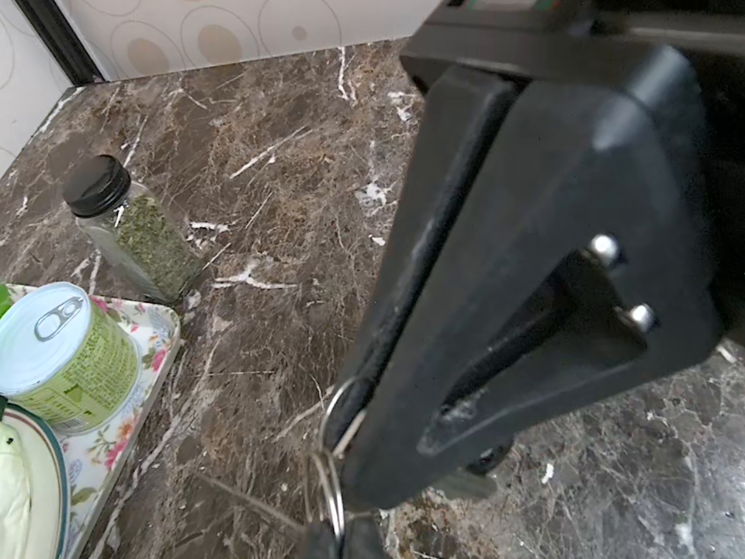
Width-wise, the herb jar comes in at 5.2 cm.
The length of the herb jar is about 11.5 cm.
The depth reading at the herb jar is 35.6 cm.
